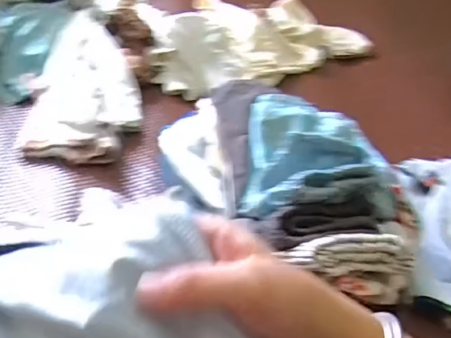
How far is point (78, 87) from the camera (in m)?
0.666
